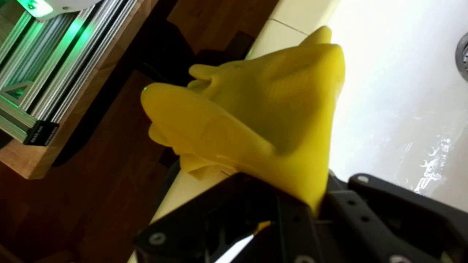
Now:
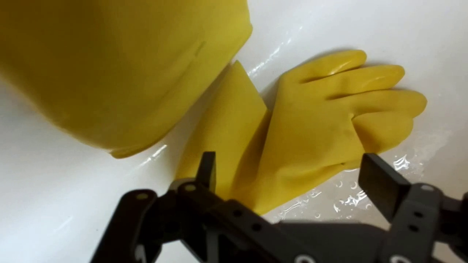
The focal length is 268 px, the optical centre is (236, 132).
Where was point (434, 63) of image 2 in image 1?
[420, 93]
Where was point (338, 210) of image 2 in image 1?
hidden
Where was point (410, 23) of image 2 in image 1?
[395, 78]
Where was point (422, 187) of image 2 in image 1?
on the gripper
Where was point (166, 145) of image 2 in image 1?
hidden
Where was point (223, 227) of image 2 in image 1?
on the gripper
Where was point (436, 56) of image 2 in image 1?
[419, 89]
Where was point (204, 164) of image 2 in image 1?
on the gripper
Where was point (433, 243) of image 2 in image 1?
on the gripper
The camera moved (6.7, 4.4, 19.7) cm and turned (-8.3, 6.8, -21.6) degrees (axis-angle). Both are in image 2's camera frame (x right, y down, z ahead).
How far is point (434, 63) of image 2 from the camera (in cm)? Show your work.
In image 1: (420, 93)
Lens distortion: small
Without the rotation = (420, 93) rotated by (8.3, -6.8, 21.6) degrees = (387, 119)
Shift in y = 119 − 63 = 56 px
Pixels from centre = 119 − 132 = -13 px
Depth = (focal length × move down − pixels from centre × move ahead) ÷ shift = (268 × 4.4 − (-13) × 19.7) ÷ 56 = (1179.2 − (-256.1)) ÷ 56 = 1435.3 ÷ 56 = 25.6 cm
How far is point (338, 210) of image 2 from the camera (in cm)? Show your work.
In image 1: hidden, so can't triangulate
Estimated depth ≈ 25.0 cm
